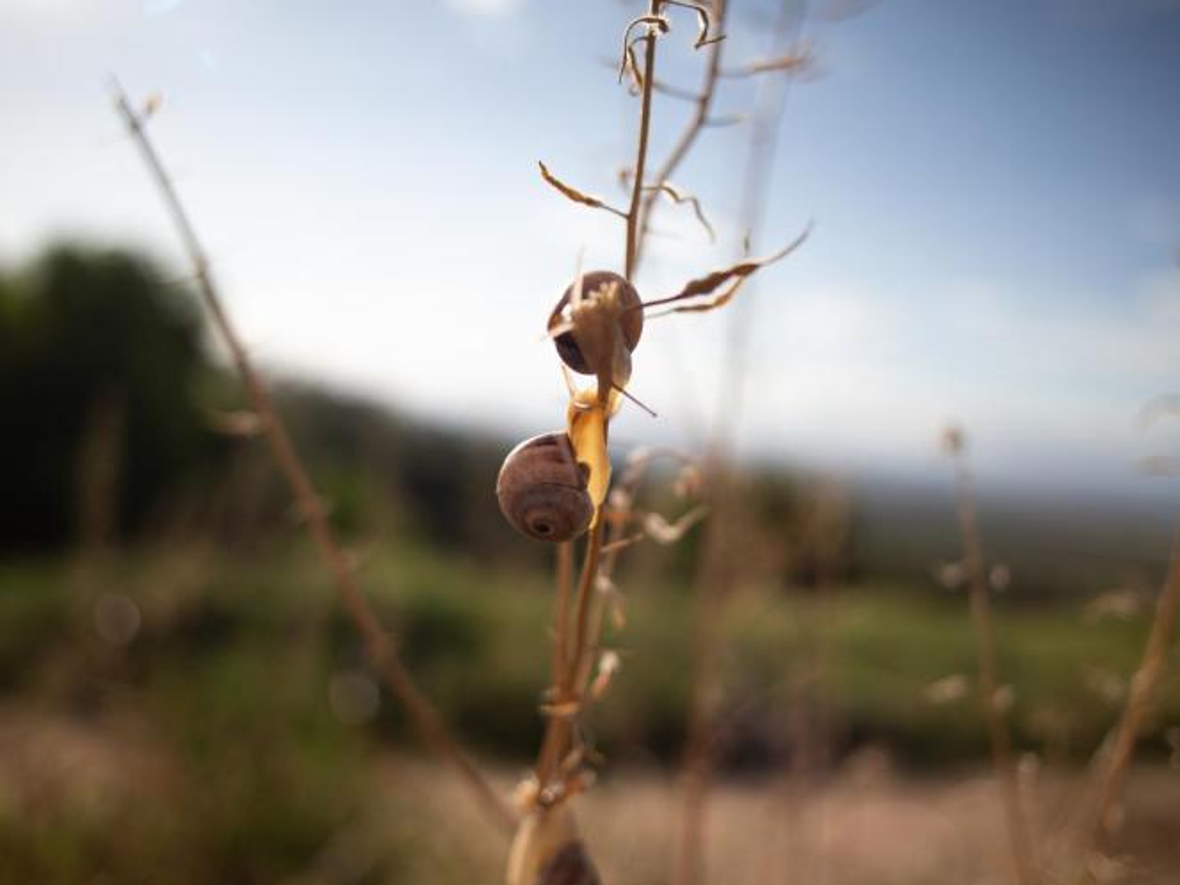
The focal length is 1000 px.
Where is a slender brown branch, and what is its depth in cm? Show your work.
Position in the image: (312, 503)
Edge pixels: (116, 91), (504, 825)
Size in pixels = √((504 − 116)² + (825 − 91)²) = 830 px
Actual size ≈ 12.5 cm
Distance = focal length × actual size ÷ size in pixels = 1000 × 12.5 ÷ 830 = 15.1 cm
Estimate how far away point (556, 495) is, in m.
0.096
